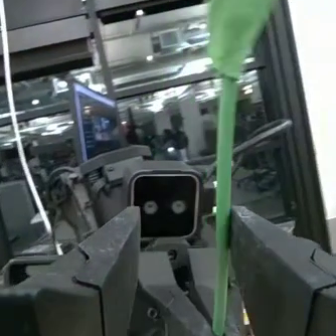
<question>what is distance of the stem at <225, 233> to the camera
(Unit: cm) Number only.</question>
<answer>10.2</answer>
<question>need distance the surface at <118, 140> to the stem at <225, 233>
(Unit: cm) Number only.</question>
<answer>123.2</answer>
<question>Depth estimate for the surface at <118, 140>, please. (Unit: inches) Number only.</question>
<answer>51.5</answer>
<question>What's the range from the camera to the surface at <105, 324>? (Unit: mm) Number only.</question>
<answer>60</answer>
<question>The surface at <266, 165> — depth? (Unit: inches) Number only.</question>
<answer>145.3</answer>
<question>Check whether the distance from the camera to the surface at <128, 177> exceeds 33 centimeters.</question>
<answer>no</answer>
